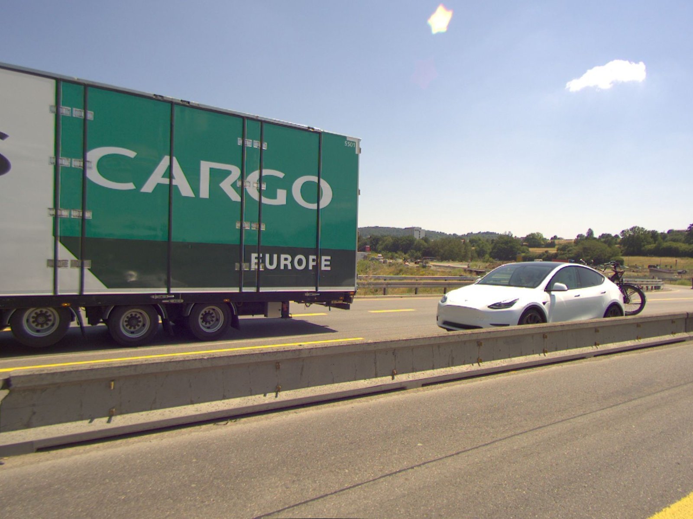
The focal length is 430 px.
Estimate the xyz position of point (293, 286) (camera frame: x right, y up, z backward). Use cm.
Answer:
(-107, -51, -857)

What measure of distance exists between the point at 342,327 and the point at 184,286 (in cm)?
351

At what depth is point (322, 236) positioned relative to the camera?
29.3ft

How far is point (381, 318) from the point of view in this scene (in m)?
10.7

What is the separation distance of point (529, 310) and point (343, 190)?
4312 millimetres

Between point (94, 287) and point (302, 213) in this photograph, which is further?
point (302, 213)

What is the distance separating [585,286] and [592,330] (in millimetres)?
1915

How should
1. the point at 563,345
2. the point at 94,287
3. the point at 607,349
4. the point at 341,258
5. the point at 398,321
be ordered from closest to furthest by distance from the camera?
the point at 94,287, the point at 563,345, the point at 607,349, the point at 341,258, the point at 398,321

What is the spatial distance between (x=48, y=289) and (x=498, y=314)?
24.7ft

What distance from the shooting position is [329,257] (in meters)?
9.00

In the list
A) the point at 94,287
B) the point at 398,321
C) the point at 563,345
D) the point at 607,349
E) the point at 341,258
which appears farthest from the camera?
the point at 398,321

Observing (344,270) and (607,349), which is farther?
(344,270)

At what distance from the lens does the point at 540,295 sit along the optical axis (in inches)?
326

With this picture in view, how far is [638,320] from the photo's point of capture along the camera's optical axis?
8.57 metres

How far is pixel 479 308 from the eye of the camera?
8.24m

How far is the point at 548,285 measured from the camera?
28.4 ft

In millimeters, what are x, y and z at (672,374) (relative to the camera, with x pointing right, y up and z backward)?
(4531, -1544, -6210)

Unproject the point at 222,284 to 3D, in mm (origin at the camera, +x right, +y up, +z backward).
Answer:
(-2284, -439, -7712)

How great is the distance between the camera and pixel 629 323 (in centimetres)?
836

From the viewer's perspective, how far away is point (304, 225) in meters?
8.68

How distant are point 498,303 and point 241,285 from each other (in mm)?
4807

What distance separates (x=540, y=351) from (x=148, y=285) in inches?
250

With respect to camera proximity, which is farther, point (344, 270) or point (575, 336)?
point (344, 270)
